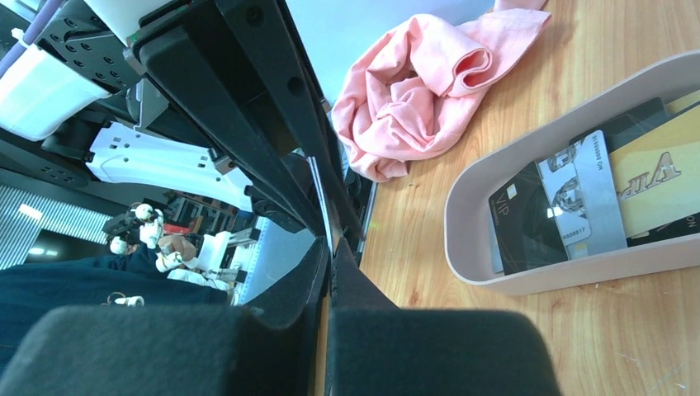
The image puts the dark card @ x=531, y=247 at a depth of 25cm.
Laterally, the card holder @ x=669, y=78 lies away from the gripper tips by 18cm right.
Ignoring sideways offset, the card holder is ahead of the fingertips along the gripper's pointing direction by 9cm.
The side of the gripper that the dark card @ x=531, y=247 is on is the right.
